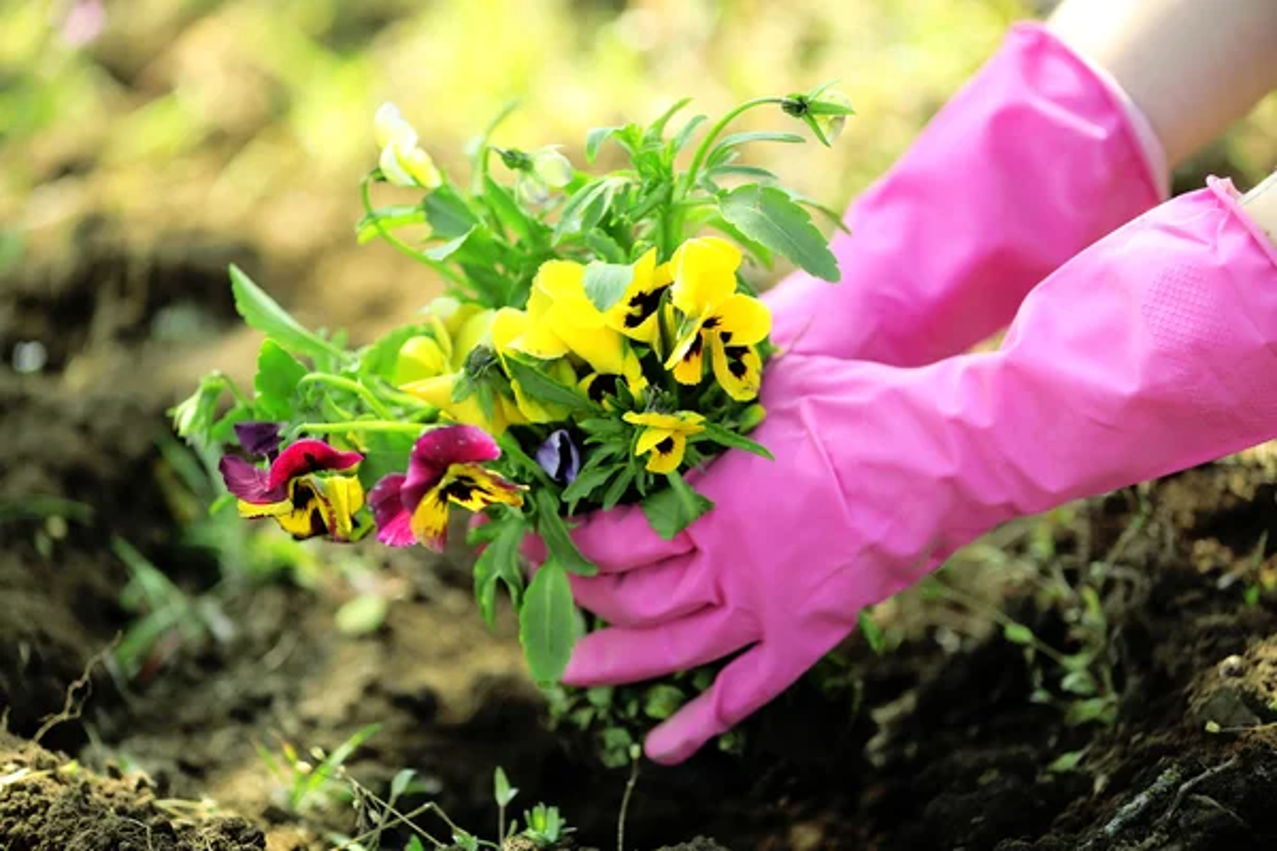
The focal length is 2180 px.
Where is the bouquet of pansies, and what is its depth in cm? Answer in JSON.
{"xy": [533, 356], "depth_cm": 80.1}
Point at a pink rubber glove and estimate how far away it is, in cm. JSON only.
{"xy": [977, 211], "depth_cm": 93.2}
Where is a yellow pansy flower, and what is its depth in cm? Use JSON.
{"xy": [716, 320], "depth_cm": 78.6}
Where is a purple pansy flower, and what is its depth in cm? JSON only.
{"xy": [439, 486], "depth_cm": 77.4}
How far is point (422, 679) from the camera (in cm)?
102.5
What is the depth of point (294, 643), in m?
1.078
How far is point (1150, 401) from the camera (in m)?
0.797
